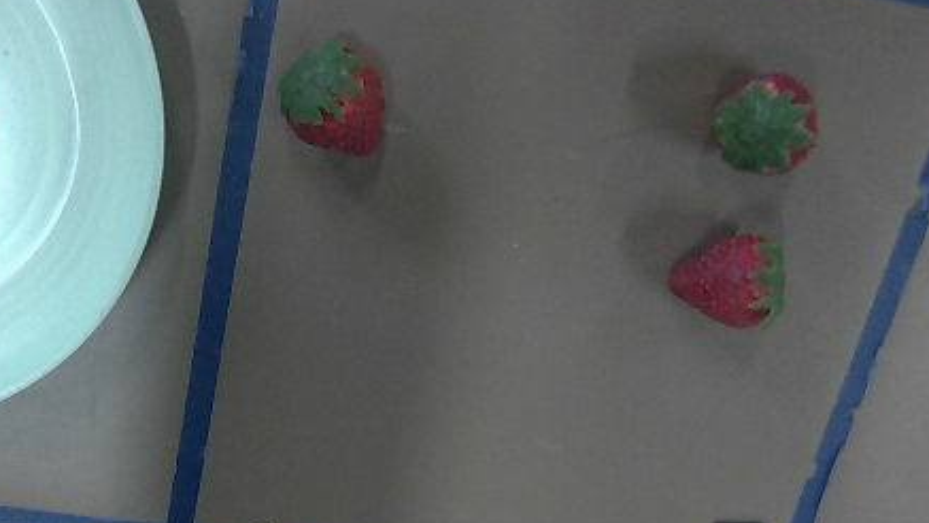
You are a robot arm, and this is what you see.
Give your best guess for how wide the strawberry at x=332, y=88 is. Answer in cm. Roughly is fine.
3 cm
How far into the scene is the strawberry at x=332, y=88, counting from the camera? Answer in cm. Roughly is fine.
30 cm
